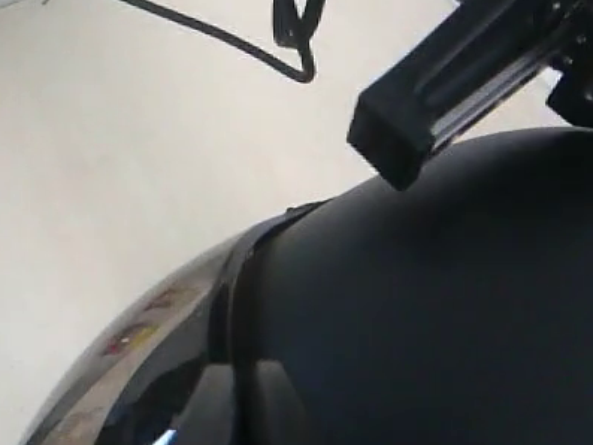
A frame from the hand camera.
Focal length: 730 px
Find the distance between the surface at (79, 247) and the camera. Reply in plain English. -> Estimated at 62.7 centimeters.
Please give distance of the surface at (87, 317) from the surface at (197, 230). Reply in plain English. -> My estimate is 12.1 centimeters.
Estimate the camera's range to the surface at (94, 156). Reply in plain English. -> Roughly 69.2 centimeters from the viewpoint.
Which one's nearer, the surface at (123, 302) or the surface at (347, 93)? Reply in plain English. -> The surface at (123, 302), it seems.
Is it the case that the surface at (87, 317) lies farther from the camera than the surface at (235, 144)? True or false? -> False.
